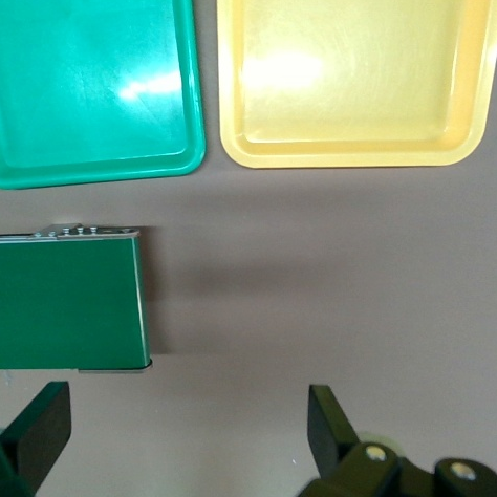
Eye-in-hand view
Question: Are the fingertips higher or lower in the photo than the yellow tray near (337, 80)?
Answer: lower

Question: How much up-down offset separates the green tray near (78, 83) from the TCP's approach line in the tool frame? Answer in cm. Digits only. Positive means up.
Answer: +20.3

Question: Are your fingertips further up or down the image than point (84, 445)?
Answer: up

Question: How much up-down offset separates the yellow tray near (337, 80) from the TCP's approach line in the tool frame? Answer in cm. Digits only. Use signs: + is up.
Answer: +20.2

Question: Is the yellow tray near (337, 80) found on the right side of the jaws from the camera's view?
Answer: yes

